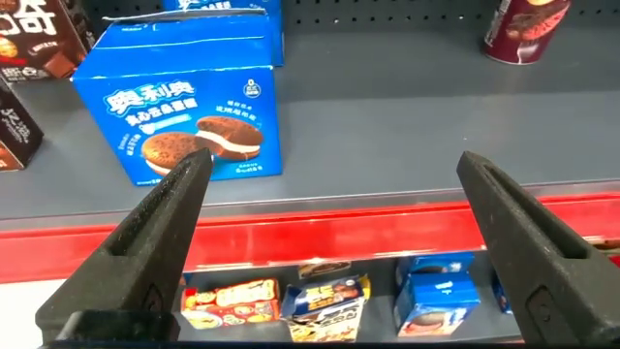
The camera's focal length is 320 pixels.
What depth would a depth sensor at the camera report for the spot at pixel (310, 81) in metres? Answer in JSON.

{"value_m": 0.330}

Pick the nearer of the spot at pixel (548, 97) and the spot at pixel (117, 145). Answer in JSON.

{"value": "spot at pixel (117, 145)"}

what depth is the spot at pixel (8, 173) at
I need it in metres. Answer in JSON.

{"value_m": 0.241}

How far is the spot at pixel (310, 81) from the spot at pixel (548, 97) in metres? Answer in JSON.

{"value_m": 0.240}

